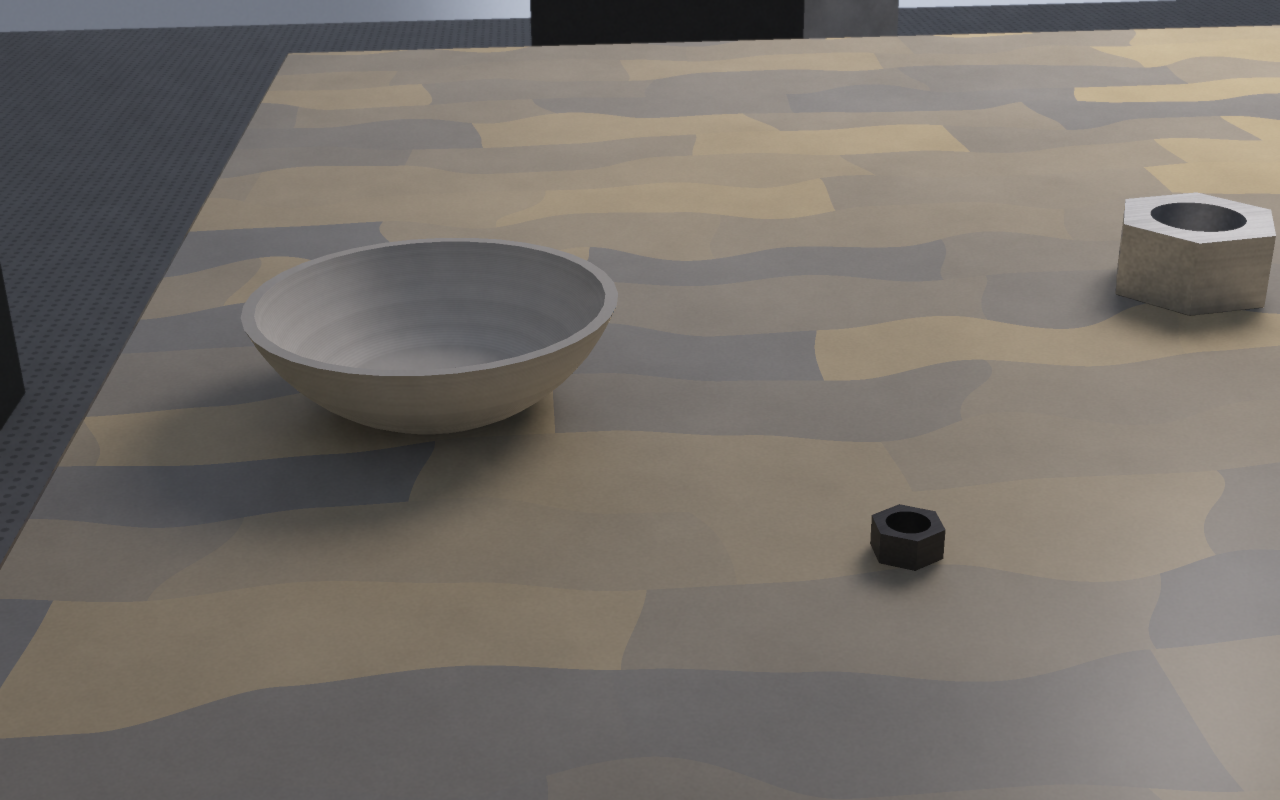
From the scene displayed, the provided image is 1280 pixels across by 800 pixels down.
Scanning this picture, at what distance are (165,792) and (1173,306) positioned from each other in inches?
11.48

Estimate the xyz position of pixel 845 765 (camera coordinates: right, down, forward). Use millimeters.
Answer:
(33, 58, 256)

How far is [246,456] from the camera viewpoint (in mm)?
357

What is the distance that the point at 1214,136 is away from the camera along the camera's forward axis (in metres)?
0.578

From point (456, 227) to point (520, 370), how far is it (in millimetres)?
165

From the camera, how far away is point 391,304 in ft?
1.331

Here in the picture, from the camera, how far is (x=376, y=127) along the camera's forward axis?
0.603 metres

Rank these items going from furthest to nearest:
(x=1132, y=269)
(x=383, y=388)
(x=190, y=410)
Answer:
(x=1132, y=269)
(x=190, y=410)
(x=383, y=388)

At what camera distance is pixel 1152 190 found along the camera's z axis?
52.2cm

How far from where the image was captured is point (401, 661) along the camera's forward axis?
284 millimetres

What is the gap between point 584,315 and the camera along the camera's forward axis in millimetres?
385

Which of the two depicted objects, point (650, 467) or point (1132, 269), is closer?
point (650, 467)

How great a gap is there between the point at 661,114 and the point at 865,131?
8.0 centimetres

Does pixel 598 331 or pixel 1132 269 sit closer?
pixel 598 331

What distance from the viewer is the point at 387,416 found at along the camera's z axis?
0.348m

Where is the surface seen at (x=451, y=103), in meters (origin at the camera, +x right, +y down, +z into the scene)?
(-0.075, -0.117, 0.634)

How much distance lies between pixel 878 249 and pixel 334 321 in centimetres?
16.8
